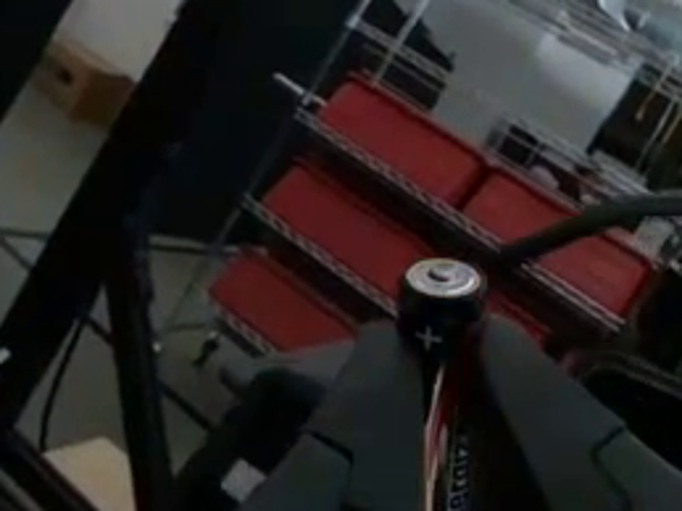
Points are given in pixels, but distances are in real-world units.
Measure pixel (504,190) to pixel (48,159), straight line.
255 cm.
Between pixel (88,25) and pixel (56,501), what's closest to the camera?
Pixel (56,501).
How far into the scene is pixel (259,212), counting from the camera?
283 cm.
how much behind pixel (230,9) is pixel (48,159)
368 cm.
Pixel (230,38) is how far from the camera?
55 cm.
Pixel (504,190): more than 110 cm from the lens or not? (Y/N)
Y.
If I drew a straight line from pixel (88,25) to pixel (230,38), how long would it be?
399 cm.
